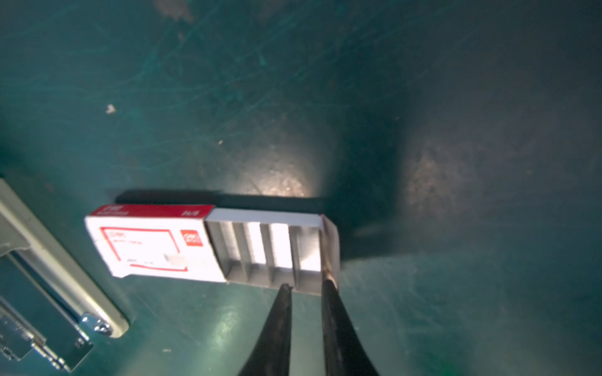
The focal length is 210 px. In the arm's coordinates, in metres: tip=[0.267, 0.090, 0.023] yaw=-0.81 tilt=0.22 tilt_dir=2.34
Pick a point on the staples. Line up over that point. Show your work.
Staples: pixel (146, 248)
Where the gripper would land: (305, 270)
Offset right in the image ≈ -0.080 m
Offset up in the image ≈ 0.007 m
Image right, in the arm's axes = (cos(yaw), sin(yaw)) = (cos(-0.81), sin(-0.81)) = (0.689, -0.724)
Image up, in the arm's axes = (-sin(yaw), cos(yaw)) = (0.724, 0.689)
Move = offset right × image right + offset up × image up = -0.080 × (0.689, -0.724) + 0.007 × (0.724, 0.689) = (-0.050, 0.063) m
Target = tip + move = (0.267, 0.090) + (-0.050, 0.063) = (0.217, 0.153) m
Length of the move = √((-0.050)² + 0.063²) = 0.080 m
Lined up before the move (within 0.02 m)? 0.080 ≥ 0.02, so no
